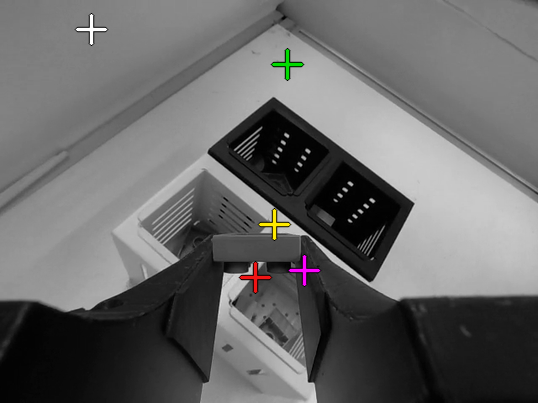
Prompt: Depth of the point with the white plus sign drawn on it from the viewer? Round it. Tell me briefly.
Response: About 34 centimeters from the camera.

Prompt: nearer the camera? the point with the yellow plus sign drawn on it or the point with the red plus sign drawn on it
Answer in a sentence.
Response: That's the point with the yellow plus sign drawn on it.

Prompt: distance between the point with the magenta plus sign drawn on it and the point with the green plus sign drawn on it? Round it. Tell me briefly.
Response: About 56 centimeters, straight-line.

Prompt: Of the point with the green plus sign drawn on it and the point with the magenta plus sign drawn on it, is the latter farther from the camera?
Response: Nope

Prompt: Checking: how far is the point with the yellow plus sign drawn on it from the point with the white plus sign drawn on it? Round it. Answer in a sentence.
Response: The distance is about 28 centimeters.

